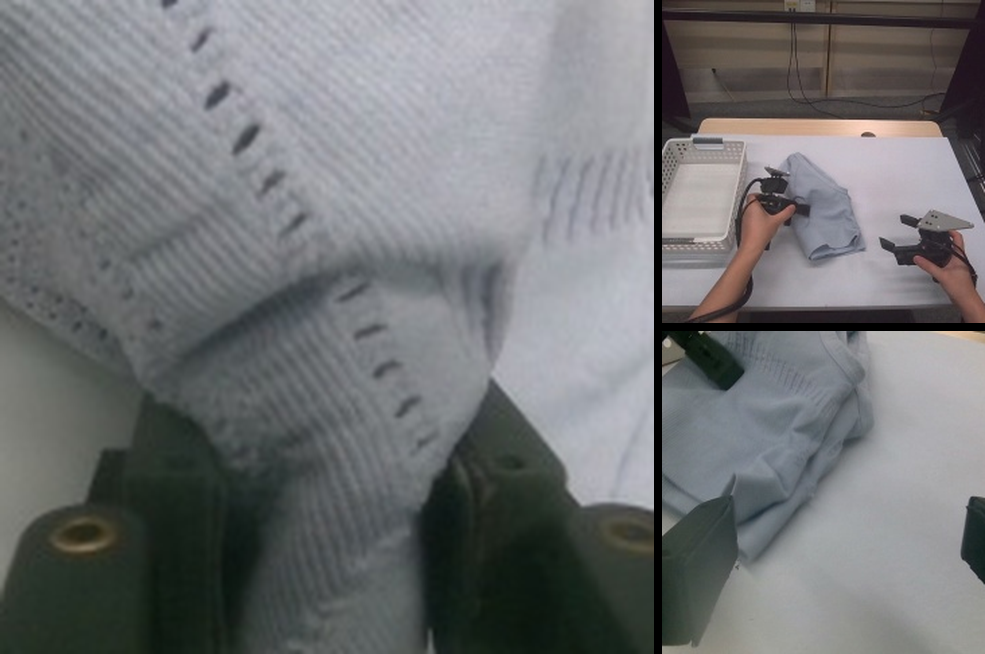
Euclidean the blue knit garment at (x=334, y=470)–point (x=253, y=53): 4.0 centimeters.
the blue knit garment at (x=334, y=470) z-depth: 7.8 centimeters.
spatial distance point (x=219, y=363) to point (x=408, y=308): 1.9 centimeters.
distance camera to point (x=408, y=308): 7.8 centimeters.
point (x=482, y=467) depth value: 8.0 centimeters.
point (x=493, y=637) depth: 7.9 centimeters.
